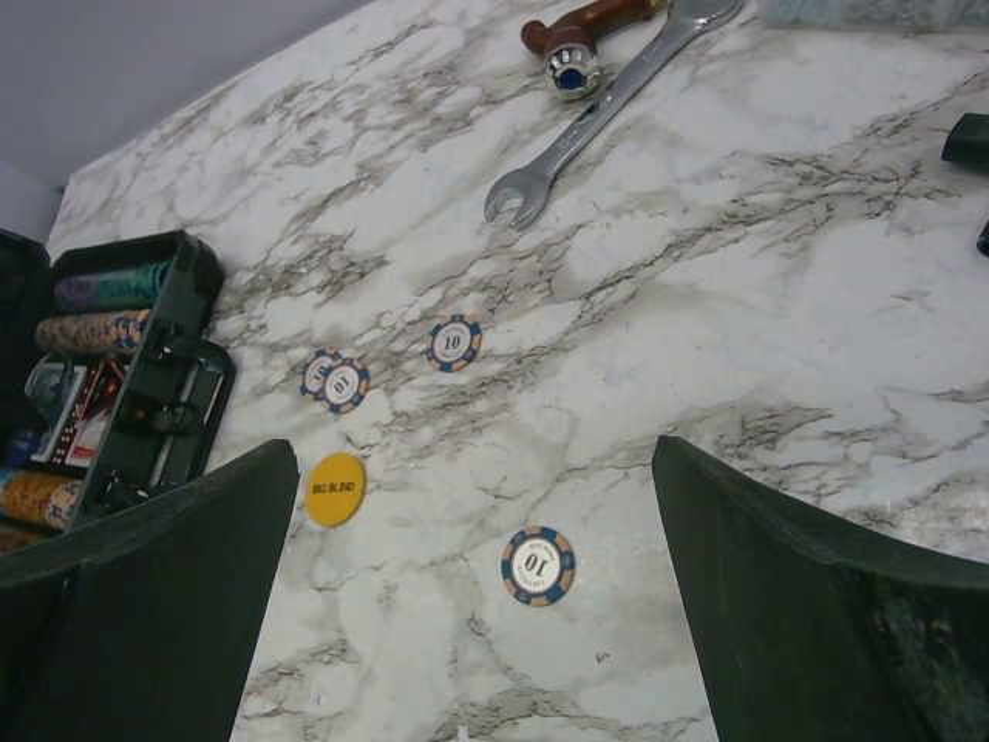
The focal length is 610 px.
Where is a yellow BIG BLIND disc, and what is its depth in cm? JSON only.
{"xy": [334, 495], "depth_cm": 39.0}
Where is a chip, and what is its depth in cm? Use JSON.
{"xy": [536, 560], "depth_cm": 31.6}
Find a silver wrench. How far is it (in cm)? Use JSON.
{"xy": [510, 189], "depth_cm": 41.2}
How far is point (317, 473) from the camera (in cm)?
40.4
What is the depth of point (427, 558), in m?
0.346
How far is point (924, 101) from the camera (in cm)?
31.0
